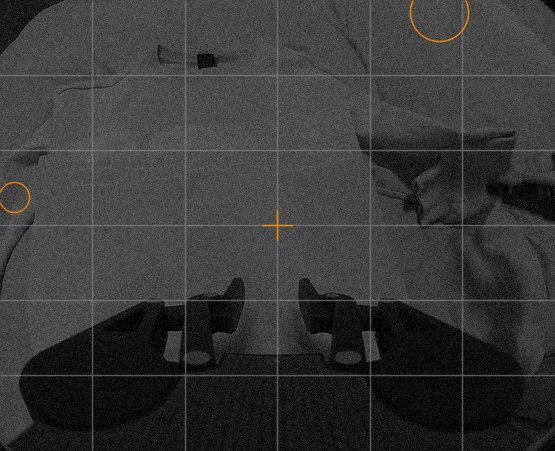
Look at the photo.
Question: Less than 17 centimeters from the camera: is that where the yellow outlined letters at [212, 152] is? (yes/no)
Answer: No

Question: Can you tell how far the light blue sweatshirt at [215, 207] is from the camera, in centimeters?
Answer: Around 22.9 centimeters

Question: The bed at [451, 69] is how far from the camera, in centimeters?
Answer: Around 30.1 centimeters

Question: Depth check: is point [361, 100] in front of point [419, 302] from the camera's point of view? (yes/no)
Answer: No

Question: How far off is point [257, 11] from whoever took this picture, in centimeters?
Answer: Around 34.6 centimeters

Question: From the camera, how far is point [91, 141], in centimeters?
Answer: Around 23.9 centimeters

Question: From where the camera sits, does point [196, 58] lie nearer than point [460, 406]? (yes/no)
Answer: No

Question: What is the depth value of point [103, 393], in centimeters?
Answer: Around 4.0 centimeters

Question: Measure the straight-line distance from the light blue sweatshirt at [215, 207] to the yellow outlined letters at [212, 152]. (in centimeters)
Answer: Around 6.1 centimeters

